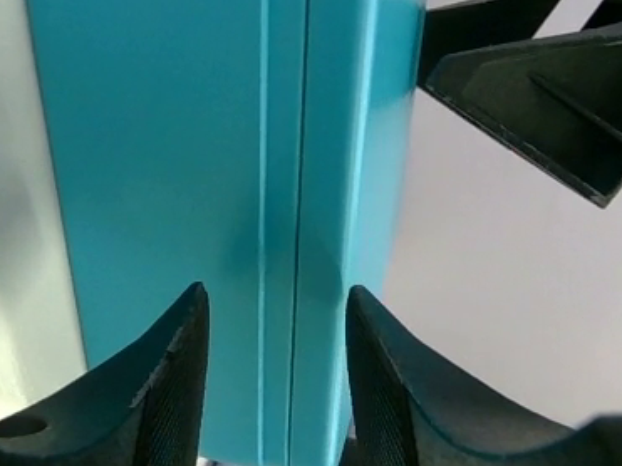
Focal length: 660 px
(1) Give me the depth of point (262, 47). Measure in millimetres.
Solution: 119 mm
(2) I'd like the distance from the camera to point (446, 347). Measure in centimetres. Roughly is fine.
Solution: 97 cm
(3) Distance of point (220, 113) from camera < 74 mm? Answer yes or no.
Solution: no
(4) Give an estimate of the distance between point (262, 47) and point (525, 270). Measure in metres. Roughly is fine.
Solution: 0.79 m
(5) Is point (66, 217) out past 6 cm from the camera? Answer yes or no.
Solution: yes
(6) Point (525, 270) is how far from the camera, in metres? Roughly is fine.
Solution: 0.85 m
